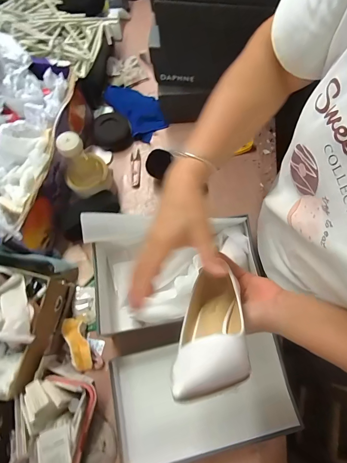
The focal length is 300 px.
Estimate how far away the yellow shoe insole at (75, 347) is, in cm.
54.7
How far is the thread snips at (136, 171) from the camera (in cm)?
70.3
